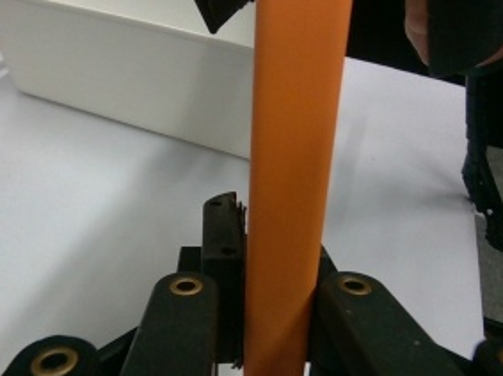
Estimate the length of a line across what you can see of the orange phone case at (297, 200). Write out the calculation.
True size ~ 1.4 cm
Edges: (249, 199), (324, 201)
Size in the image = sqrt((324 - 249)**2 + (201 - 199)**2) = 75 px
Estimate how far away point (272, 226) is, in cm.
7.2
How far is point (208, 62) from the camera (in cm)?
25.9
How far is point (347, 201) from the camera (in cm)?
28.8
